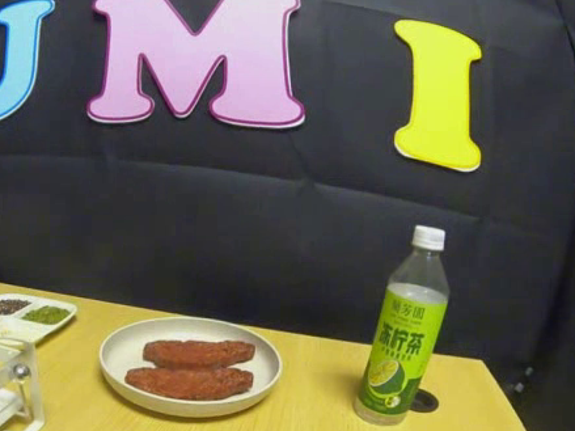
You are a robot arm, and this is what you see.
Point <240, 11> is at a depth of 60.8 cm.
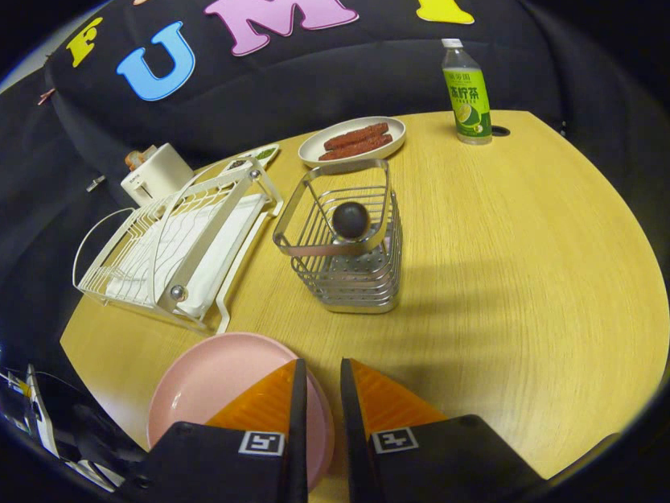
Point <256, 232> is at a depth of 32.1 cm.
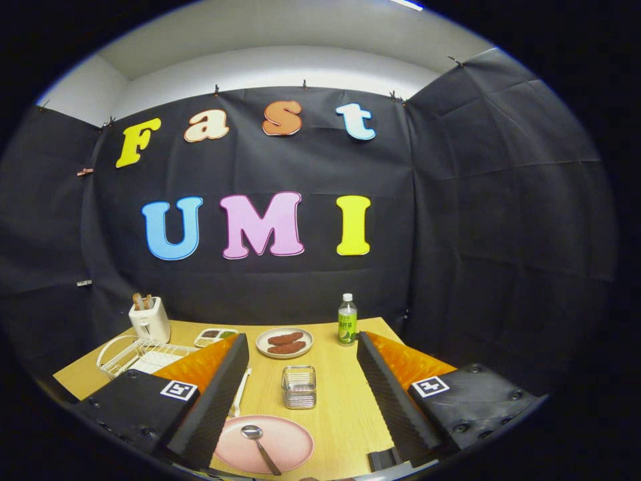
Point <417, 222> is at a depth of 101.0 cm.
